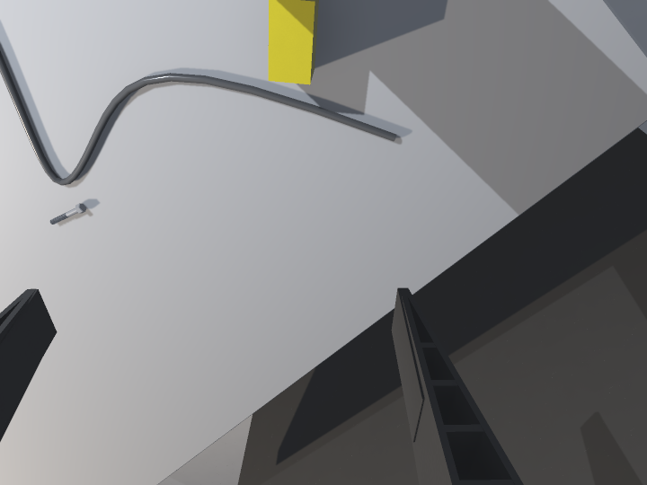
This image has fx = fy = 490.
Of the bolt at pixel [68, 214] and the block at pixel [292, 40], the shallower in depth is the block.
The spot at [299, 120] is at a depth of 37.9 cm.
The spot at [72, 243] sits 46.1 cm from the camera.
